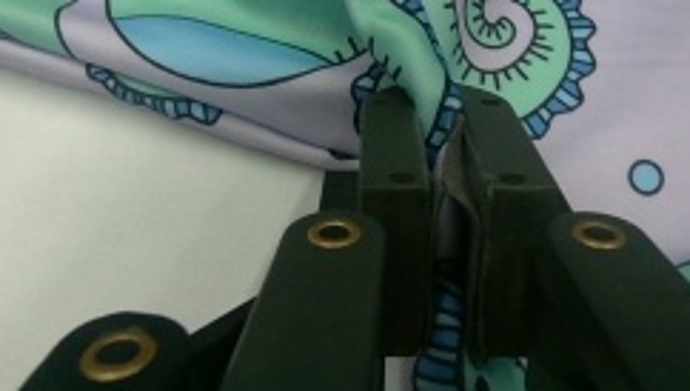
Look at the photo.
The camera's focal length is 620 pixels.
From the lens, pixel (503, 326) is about 82 mm away.
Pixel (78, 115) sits 121 mm from the camera.
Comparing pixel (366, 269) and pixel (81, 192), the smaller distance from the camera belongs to pixel (366, 269).
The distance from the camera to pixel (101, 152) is 120 mm.
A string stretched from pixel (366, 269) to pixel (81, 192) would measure 79 mm.
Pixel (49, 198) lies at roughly 126 mm from the camera.
